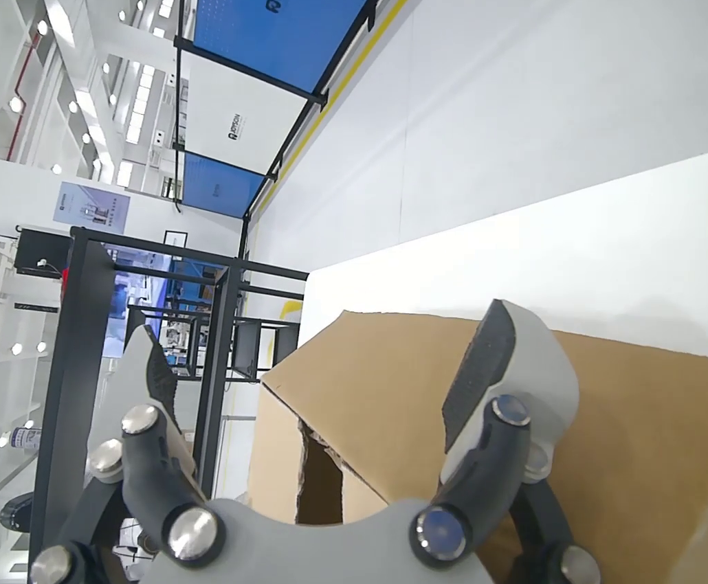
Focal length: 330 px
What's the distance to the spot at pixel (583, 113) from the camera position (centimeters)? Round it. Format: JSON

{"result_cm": 88}

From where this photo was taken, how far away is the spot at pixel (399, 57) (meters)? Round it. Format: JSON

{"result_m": 1.81}

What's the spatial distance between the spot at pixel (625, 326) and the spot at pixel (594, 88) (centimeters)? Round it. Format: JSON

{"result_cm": 99}

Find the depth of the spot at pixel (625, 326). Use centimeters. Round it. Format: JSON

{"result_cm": 20}

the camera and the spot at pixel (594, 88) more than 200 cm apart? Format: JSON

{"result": false}

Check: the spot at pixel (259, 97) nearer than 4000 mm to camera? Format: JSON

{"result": true}

